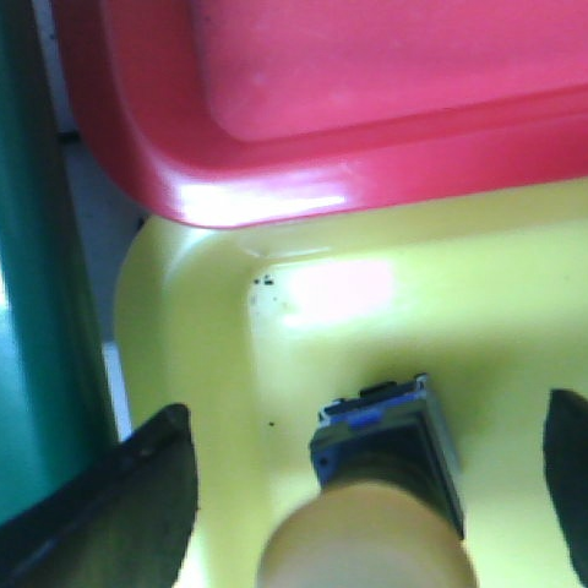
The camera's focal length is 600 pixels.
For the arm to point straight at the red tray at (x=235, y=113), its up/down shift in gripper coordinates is 5.5 cm up.
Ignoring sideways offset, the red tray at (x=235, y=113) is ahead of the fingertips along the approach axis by 7.5 cm.
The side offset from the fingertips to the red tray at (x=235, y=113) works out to 3.9 cm left.
